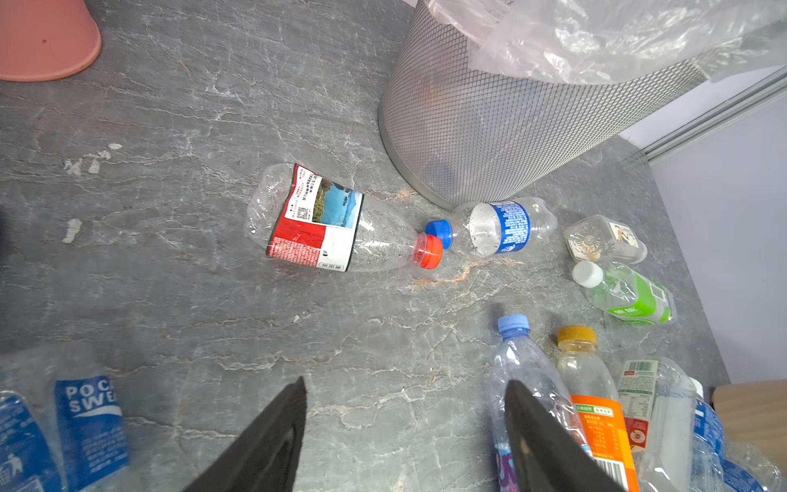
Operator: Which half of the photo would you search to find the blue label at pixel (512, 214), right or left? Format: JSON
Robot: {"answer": "right"}
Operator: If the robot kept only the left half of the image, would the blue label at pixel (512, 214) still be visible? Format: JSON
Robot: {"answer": "no"}
